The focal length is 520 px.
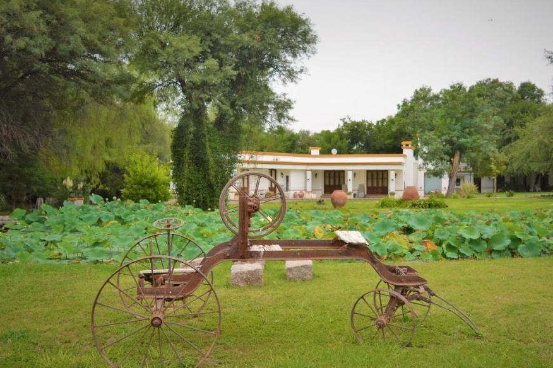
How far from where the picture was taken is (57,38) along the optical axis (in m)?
15.4

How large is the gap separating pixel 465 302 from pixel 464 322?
0.76 m

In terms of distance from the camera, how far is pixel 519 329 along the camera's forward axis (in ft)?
16.2

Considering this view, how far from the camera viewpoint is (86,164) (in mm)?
22680

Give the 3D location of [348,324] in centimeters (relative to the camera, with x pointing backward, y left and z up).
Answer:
(-525, -74, -144)

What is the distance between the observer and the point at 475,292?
6416mm

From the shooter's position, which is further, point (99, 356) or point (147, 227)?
point (147, 227)

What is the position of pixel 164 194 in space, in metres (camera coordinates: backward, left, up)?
(-24.78, 5.26, -0.49)

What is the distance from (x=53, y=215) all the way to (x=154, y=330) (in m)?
9.28

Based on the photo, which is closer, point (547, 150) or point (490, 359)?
point (490, 359)

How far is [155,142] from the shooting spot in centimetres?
3841

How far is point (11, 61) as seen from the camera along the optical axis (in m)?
15.1

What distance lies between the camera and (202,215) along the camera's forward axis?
13.2 meters

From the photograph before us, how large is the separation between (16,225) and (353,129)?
46.8 m

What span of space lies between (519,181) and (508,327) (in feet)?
152

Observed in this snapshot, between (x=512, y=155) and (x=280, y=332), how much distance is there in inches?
1391

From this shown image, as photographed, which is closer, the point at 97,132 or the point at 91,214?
the point at 91,214

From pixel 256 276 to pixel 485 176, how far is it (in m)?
43.8

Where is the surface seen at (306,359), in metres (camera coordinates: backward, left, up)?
(-4.24, -0.25, -1.44)

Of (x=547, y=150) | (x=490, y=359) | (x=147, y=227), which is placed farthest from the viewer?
(x=547, y=150)

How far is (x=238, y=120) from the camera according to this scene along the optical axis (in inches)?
989

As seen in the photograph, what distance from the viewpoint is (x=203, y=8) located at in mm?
25038

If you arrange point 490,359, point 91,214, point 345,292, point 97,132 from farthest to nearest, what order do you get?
1. point 97,132
2. point 91,214
3. point 345,292
4. point 490,359
